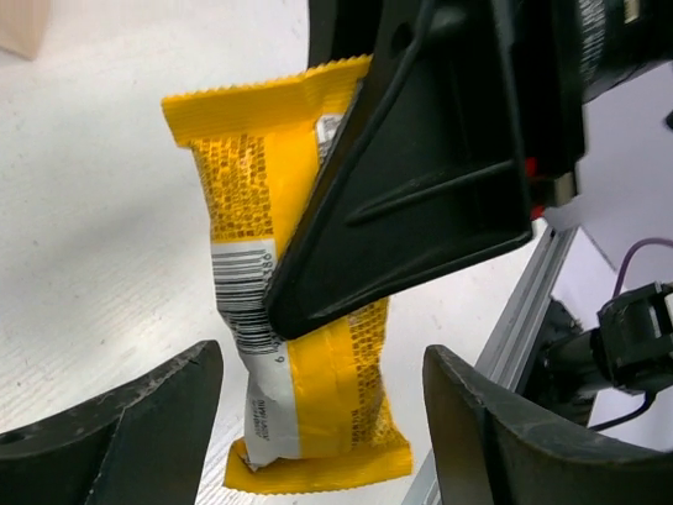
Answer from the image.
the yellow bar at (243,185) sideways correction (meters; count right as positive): -0.019
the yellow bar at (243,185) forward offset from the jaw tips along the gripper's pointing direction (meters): 0.020
